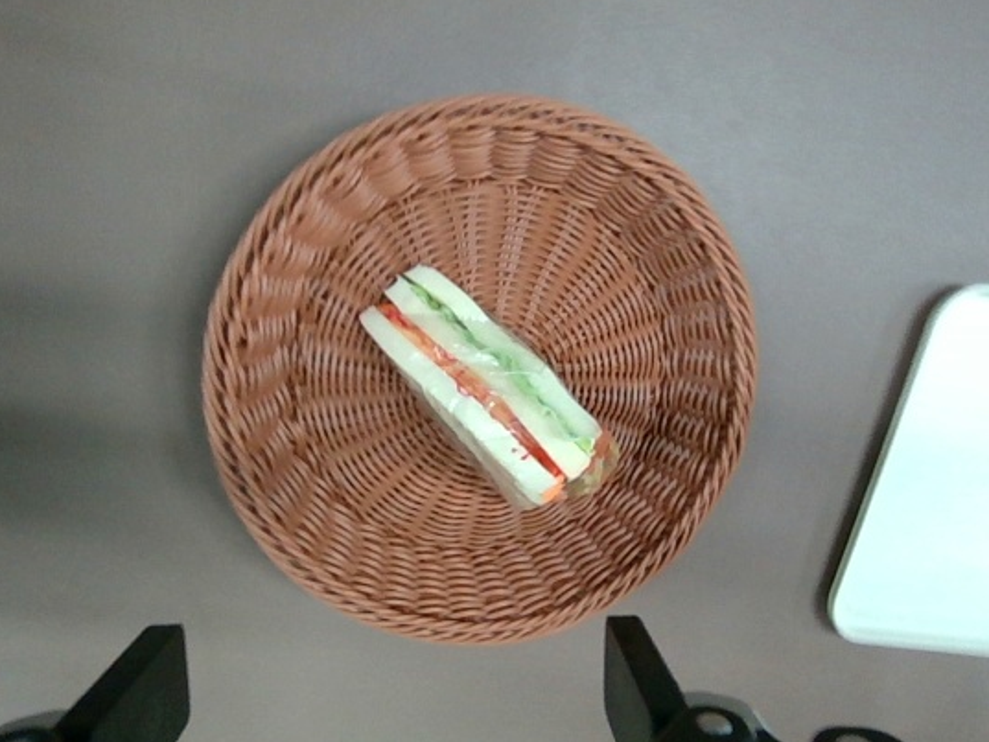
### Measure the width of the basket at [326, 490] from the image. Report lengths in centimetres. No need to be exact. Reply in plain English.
The estimated width of the basket at [326, 490] is 29 centimetres.

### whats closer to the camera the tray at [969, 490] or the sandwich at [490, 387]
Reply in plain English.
Of the tray at [969, 490] and the sandwich at [490, 387], the one in front from the camera's view is the sandwich.

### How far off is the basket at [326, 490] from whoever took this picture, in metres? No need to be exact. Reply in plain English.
The distance from the camera to the basket at [326, 490] is 0.41 metres.

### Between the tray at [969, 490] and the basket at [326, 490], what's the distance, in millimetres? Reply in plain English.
Straight-line distance, the tray at [969, 490] to the basket at [326, 490]: 455 millimetres.

